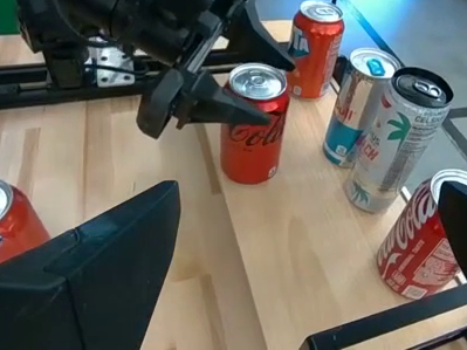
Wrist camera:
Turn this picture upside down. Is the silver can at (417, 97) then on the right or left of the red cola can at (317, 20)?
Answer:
left
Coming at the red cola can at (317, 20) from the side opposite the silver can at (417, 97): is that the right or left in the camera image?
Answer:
left
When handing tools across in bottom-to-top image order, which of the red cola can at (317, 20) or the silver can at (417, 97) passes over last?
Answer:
the red cola can
